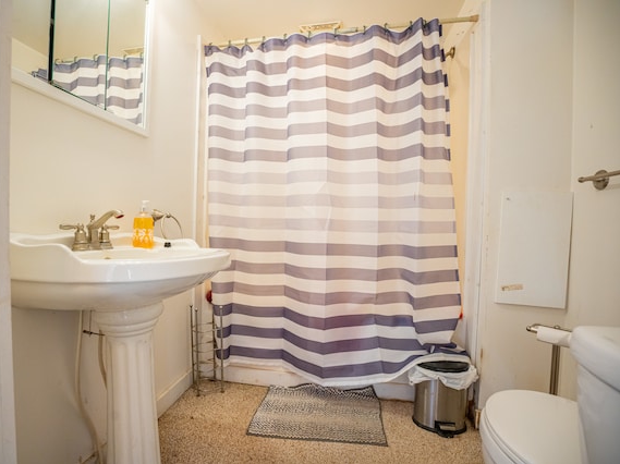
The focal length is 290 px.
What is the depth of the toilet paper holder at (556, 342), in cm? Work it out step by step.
Opposite edges: (561, 327), (549, 393)
Actual size ≈ 25.9 cm
Size in pixels = √((561 − 549)² + (393 − 327)²) = 67 px
Depth = focal length × actual size / size in pixels = 290 × 25.9 / 67 = 112.1 cm
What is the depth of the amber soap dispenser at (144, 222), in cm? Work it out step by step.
Opposite edges: (143, 200), (143, 248)
Actual size ≈ 17.6 cm
Size in pixels = 248 − 200 = 48 px
Depth = focal length × actual size / size in pixels = 290 × 17.6 / 48 = 106.3 cm
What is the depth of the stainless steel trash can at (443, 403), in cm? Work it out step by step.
Opposite edges: (441, 360), (441, 436)
Actual size ≈ 33.7 cm
Size in pixels = 436 − 360 = 76 px
Depth = focal length × actual size / size in pixels = 290 × 33.7 / 76 = 128.6 cm
